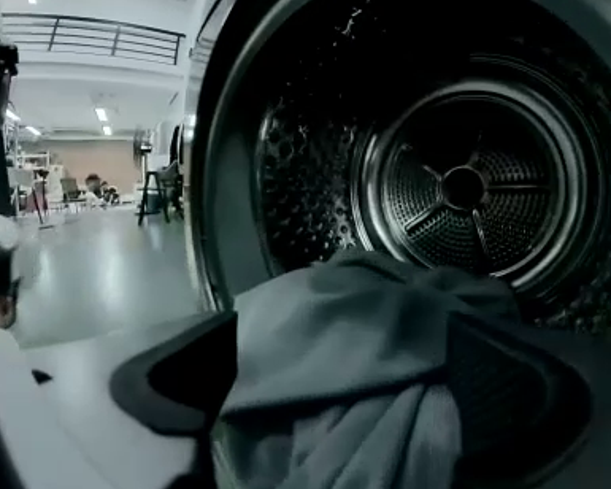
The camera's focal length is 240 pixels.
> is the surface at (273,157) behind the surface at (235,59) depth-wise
Yes.
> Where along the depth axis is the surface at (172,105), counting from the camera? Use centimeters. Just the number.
403.5
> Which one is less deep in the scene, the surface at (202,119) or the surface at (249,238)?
surface at (202,119)
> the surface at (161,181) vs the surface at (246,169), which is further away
surface at (161,181)
